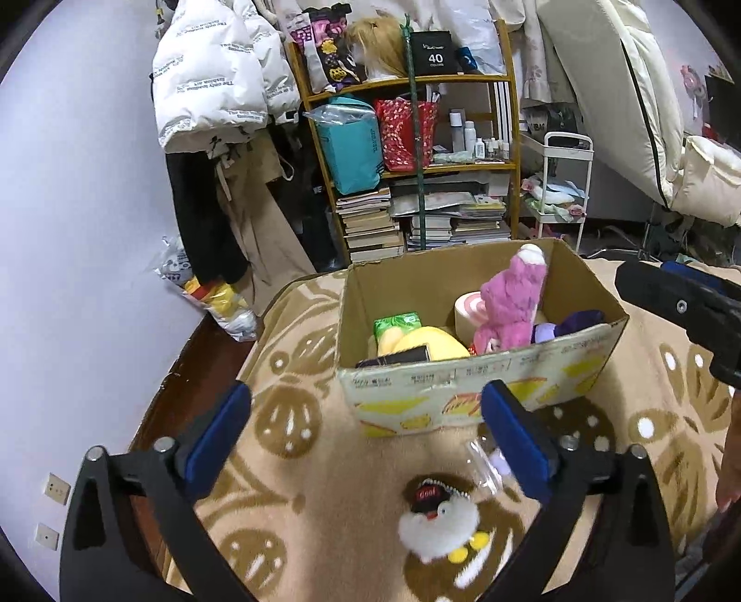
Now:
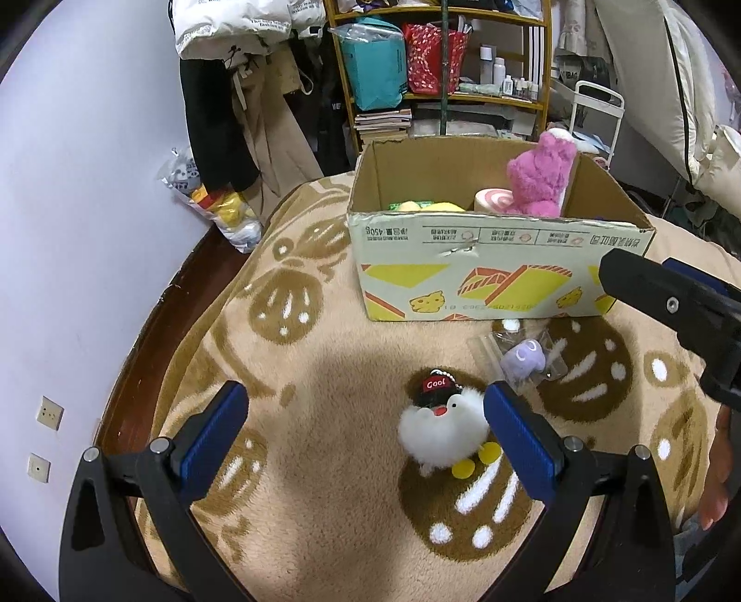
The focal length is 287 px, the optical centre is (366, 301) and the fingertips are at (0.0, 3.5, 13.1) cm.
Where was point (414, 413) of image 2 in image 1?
[411, 519]
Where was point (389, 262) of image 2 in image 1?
[377, 400]
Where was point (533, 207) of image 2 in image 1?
[506, 330]
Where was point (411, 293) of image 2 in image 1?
[400, 418]
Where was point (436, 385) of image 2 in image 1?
[427, 494]
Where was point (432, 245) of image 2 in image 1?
[414, 386]
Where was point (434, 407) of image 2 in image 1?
[427, 513]
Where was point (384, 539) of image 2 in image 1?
out of view
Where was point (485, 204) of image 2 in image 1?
[464, 314]
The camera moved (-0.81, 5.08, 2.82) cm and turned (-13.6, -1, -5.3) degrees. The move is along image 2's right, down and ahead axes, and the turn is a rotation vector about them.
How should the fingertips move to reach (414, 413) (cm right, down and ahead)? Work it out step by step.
Match in image 1: (411, 519)
Lens distortion: too large to triangulate
Depth: about 17.5 cm
Right of the camera: about 3.2 cm
Down from the camera: about 7.3 cm
From the fingertips = (right, down, depth) - fingertips = (3.2, 7.3, 17.5) - (0.0, 3.5, 13.1) = (3.2, 3.8, 4.4) cm
Between the fingers? no
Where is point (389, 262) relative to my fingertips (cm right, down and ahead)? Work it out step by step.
Match in image 1: (377, 400)
Lens distortion: too large to triangulate
Depth: about 19.0 cm
Right of the camera = (x - centre x) * depth / focal length = (389 - 366) * 19.0 / 287 = 1.5 cm
Down from the camera = (y - centre y) * depth / focal length = (262 - 301) * 19.0 / 287 = -2.6 cm
From the fingertips = (right, down, depth) - fingertips = (1.5, -2.6, 19.0) - (0.0, 3.5, 13.1) = (1.5, -6.1, 5.9) cm
Between the fingers? no
